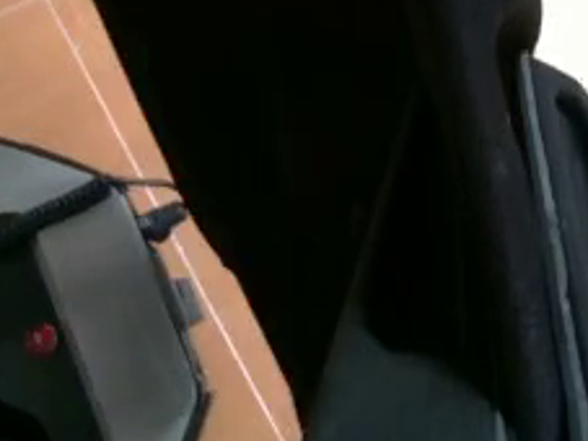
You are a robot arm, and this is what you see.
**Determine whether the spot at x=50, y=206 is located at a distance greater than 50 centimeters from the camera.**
Yes

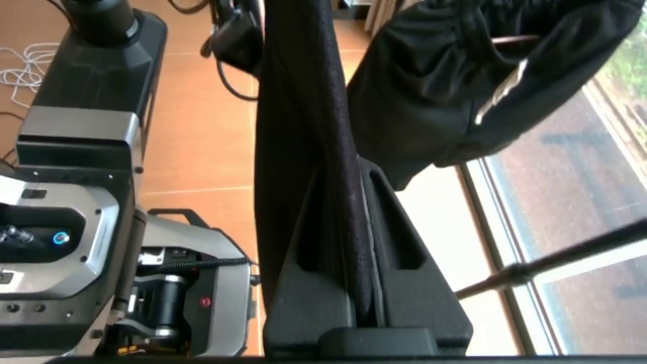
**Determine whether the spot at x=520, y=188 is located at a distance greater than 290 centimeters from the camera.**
No

